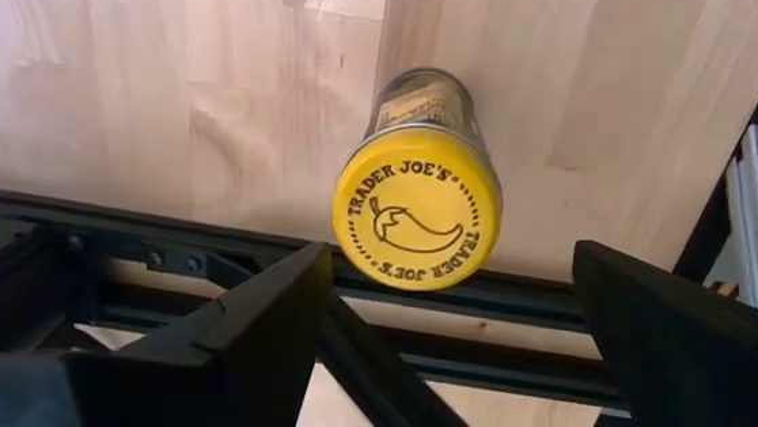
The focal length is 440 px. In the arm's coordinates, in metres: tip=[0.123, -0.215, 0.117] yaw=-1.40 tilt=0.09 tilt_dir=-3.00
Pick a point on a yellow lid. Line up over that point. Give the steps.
Yellow lid: pixel (419, 200)
Going straight down, the gripper lands at: (441, 229)
Error right in the image ≈ -0.007 m
Error up in the image ≈ 0.008 m
Image right, in the arm's axes = (cos(yaw), sin(yaw)) = (cos(-1.40), sin(-1.40)) = (0.170, -0.985)
Image up, in the arm's axes = (-sin(yaw), cos(yaw)) = (0.985, 0.170)
Move = error right × image right + error up × image up = -0.007 × (0.170, -0.985) + 0.008 × (0.985, 0.170) = (0.007, 0.008) m
Goal = tip + move = (0.123, -0.215) + (0.007, 0.008) = (0.130, -0.207) m
Length of the move = √(0.007² + 0.008²) = 0.011 m
Lined up before moving (within 0.02 m)? 0.011 < 0.02, so yes
